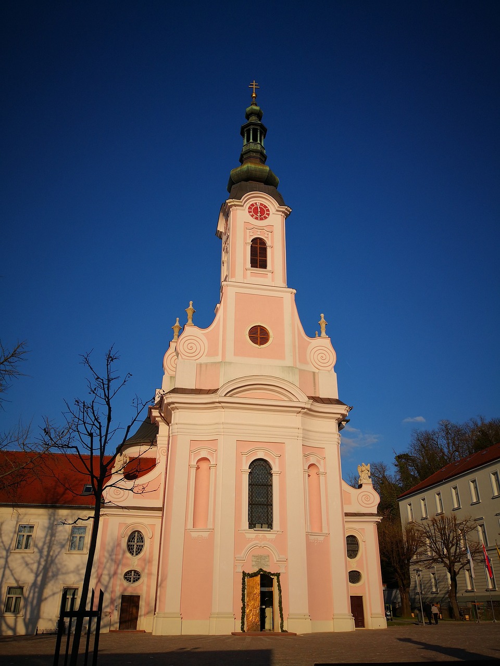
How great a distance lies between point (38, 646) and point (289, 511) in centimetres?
1035

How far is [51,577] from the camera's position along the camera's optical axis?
78.1 ft

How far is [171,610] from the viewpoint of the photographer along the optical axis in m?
21.1

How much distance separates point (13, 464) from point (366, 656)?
35.1ft

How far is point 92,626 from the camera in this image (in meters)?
22.4

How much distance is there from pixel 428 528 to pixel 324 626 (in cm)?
1736

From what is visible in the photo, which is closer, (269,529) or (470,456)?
(269,529)

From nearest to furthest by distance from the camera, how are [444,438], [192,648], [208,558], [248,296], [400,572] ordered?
[192,648] → [208,558] → [248,296] → [400,572] → [444,438]

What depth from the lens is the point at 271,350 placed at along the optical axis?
26.7m

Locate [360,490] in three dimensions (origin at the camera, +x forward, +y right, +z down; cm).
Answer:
(2683, 530, 760)

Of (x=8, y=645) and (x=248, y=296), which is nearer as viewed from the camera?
(x=8, y=645)

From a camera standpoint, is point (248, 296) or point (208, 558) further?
point (248, 296)

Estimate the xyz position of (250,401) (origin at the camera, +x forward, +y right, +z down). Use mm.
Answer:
(24500, 11, 3032)

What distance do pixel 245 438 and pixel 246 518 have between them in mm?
3295

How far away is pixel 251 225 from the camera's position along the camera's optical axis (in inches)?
1184

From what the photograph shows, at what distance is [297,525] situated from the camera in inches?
902

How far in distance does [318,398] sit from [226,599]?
381 inches

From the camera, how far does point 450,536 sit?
35.2 metres

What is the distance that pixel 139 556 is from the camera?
77.9 feet

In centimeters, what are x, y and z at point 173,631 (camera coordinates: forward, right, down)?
(2092, -286, 1121)

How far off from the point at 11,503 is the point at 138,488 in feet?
18.2

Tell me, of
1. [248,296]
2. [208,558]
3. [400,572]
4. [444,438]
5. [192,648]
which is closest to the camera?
[192,648]

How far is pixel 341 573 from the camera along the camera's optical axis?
75.6ft
